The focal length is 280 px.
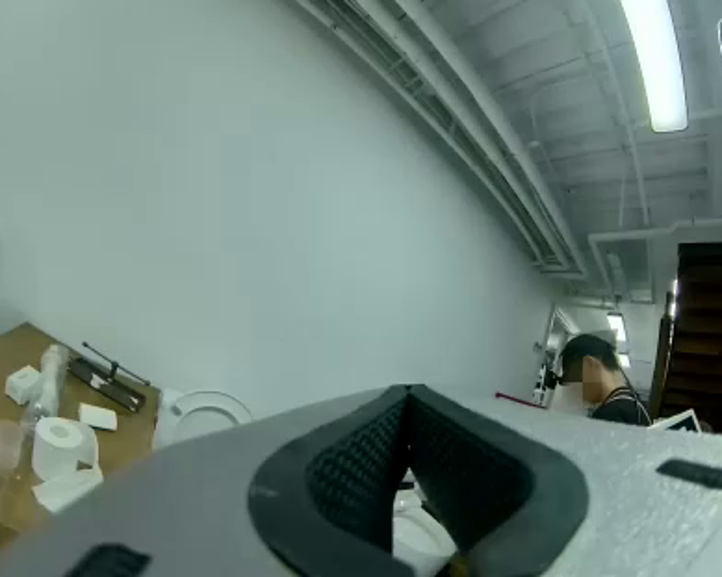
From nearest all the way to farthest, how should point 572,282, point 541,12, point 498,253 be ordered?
point 541,12 < point 498,253 < point 572,282

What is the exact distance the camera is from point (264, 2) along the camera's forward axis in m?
1.004

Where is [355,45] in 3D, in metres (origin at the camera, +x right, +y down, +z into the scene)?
(-0.074, -1.311, 1.198)

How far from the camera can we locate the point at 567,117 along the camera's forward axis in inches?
51.75

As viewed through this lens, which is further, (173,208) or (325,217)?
(325,217)

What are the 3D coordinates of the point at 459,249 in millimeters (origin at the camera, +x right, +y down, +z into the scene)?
(705, -273, 1914)

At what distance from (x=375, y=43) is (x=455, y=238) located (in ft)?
4.526

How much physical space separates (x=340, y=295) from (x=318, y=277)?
0.514ft

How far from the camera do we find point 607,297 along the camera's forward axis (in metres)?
2.796

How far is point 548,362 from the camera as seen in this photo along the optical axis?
10.114 ft

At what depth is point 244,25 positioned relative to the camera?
0.987 m

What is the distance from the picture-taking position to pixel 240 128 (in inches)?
42.86

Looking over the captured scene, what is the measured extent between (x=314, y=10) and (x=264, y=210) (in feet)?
3.612

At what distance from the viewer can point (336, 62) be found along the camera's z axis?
4.164 ft

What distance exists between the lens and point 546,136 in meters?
1.532

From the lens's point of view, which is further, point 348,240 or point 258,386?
point 348,240

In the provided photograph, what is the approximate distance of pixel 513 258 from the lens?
2.356 meters

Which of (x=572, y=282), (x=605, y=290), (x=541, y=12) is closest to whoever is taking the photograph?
(x=541, y=12)

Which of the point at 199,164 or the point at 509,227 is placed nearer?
the point at 199,164

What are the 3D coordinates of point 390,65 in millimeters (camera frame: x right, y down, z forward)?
(139, -1312, 1343)

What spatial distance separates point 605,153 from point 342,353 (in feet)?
7.158

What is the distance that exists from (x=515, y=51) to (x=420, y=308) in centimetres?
169.8

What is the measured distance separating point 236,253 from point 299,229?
306 mm
